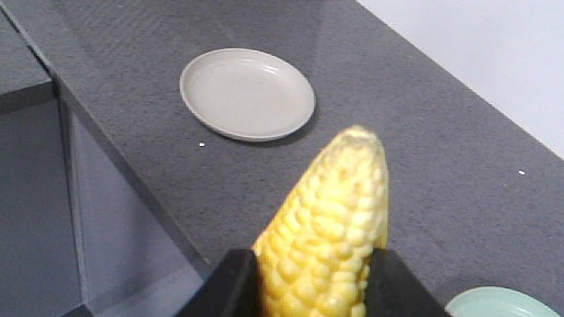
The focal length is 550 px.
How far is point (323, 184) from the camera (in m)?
0.12
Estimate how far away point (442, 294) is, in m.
0.66
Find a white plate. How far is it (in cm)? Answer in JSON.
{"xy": [244, 93], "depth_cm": 81.7}
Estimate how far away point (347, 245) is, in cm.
11.0
